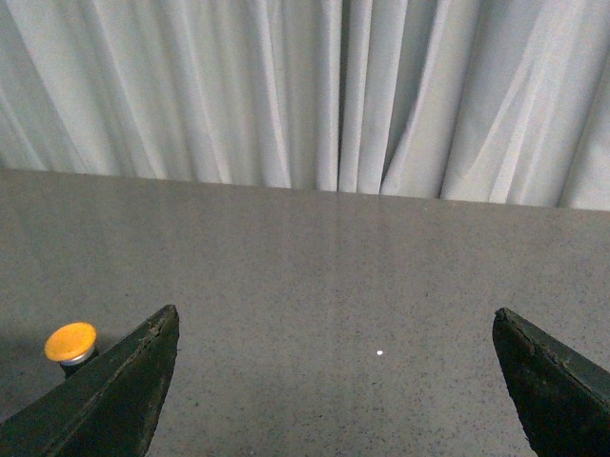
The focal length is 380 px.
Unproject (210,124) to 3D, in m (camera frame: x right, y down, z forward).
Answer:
(-0.169, -0.194, 0.674)

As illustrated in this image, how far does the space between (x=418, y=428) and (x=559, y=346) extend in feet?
0.890

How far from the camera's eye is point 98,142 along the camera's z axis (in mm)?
756

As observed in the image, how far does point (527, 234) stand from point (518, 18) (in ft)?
0.952

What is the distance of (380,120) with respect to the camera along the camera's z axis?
58.5 centimetres

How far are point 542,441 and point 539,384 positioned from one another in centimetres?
1.2

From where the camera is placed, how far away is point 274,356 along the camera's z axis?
0.380 m

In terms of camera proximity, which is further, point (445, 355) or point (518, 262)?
point (518, 262)

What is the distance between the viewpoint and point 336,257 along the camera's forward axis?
521 mm

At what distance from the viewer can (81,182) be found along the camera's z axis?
0.766 m

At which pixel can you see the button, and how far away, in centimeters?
(71, 344), 30.6 centimeters

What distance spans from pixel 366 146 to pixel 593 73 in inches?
12.63

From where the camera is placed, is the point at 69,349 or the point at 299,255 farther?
the point at 299,255

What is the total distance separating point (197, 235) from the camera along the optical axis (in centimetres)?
57.9

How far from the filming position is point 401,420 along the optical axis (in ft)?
1.045

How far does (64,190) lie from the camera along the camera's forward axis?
73.2 cm

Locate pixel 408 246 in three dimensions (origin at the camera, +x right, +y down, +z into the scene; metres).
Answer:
(0.147, 0.019, 0.541)

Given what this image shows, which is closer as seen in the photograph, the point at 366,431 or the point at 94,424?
the point at 94,424
